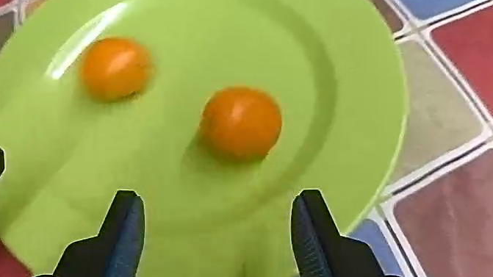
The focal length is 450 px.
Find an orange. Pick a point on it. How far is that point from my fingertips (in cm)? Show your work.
Where the fingertips would meet: at (221, 205), depth ≈ 12.9 cm
Orange: at (241, 119), depth ≈ 18.5 cm
Ahead = object depth − fingertip depth = 18.5 − 12.9 = 5.6 cm
Right of the fingertips ≈ 0.9 cm
Down from the fingertips ≈ -2.0 cm
Straight-line distance = √(ahead² + right² + down²) = √(5.6² + 0.9² + (-2.0)²) = 6.0 cm
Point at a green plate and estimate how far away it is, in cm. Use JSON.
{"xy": [220, 13], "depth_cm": 25.8}
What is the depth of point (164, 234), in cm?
17.7
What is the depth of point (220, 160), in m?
0.20
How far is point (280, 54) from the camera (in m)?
0.23
